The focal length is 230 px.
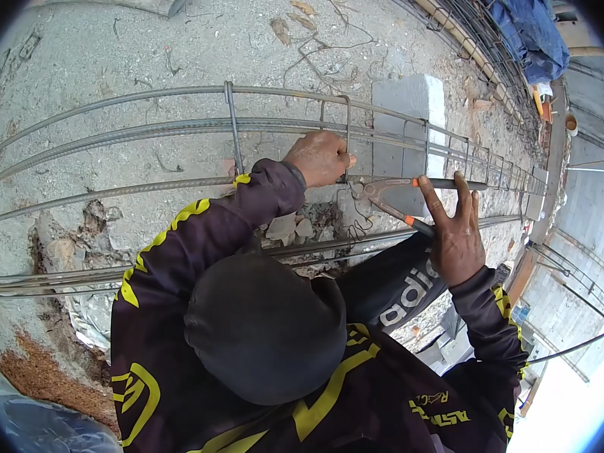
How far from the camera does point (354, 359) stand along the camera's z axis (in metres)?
0.22

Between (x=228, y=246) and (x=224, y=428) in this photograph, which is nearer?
(x=224, y=428)

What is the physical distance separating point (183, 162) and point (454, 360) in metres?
2.20

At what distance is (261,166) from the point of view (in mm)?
267

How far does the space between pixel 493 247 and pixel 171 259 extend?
7.113ft

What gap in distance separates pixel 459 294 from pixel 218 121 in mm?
391

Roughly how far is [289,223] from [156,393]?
56.5 cm

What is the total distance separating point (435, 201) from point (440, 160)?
27.8 cm

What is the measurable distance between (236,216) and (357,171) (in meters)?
0.47

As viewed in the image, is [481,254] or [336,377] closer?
[336,377]

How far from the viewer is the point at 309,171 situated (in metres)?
0.27

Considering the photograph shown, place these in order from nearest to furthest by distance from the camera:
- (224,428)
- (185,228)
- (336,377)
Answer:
(224,428) → (336,377) → (185,228)

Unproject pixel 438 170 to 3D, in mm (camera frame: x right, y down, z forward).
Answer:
(329, -136, 478)

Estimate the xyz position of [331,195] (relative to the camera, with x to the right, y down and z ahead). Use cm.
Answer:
(8.1, -8.5, 62.5)

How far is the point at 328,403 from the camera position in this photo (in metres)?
0.16

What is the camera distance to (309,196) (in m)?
0.60

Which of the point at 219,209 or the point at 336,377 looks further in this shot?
the point at 219,209

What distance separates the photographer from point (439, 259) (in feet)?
0.92

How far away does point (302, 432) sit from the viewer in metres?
0.13

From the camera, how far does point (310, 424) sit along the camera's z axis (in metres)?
0.14

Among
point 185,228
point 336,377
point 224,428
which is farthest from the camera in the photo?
point 185,228

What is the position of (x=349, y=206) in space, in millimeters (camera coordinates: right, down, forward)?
(137, -58, 661)

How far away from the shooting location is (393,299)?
409 mm
